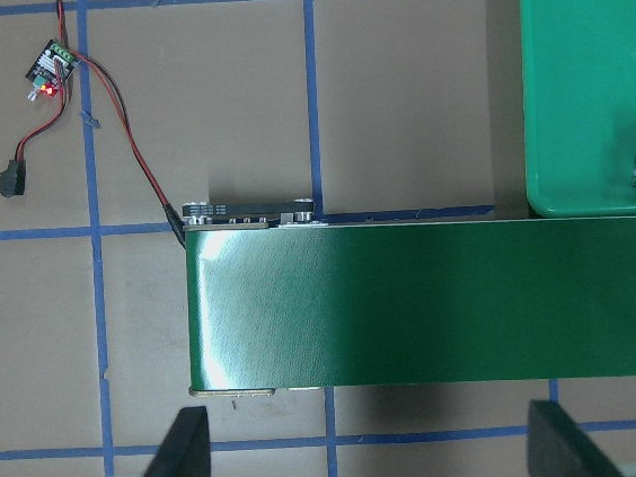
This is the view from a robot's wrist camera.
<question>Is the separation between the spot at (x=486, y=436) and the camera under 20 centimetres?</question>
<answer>no</answer>
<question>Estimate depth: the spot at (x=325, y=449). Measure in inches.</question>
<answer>22.4 inches from the camera.</answer>
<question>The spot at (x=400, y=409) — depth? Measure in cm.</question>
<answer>I'd say 56.5 centimetres.</answer>
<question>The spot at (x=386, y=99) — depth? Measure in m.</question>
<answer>Looks like 0.551 metres.</answer>
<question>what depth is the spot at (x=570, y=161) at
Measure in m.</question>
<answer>I'd estimate 0.549 metres.</answer>
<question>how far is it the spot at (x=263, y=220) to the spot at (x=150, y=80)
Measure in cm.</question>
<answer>Looks like 20.7 centimetres.</answer>
